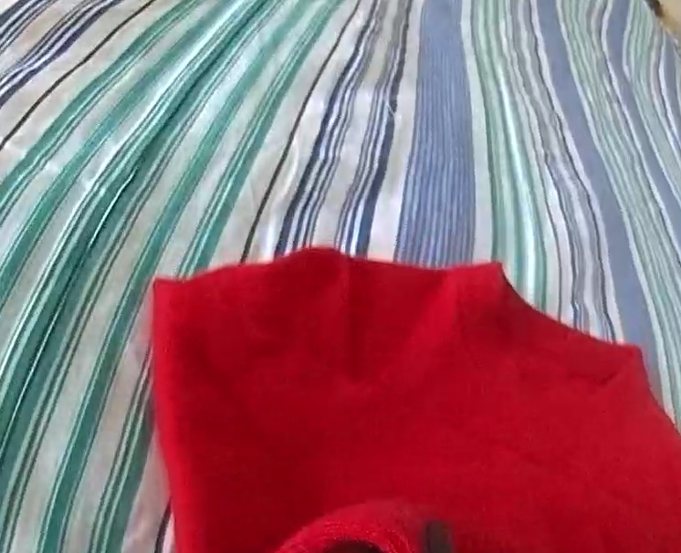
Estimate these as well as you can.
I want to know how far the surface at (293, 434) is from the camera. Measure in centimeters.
20.1 cm.
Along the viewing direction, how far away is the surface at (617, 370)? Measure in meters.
0.329 m.
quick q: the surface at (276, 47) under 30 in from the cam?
Yep.
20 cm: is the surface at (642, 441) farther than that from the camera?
Yep.
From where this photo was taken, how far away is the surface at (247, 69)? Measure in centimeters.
31.4 cm.
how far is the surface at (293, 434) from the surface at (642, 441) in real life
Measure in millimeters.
243 mm.
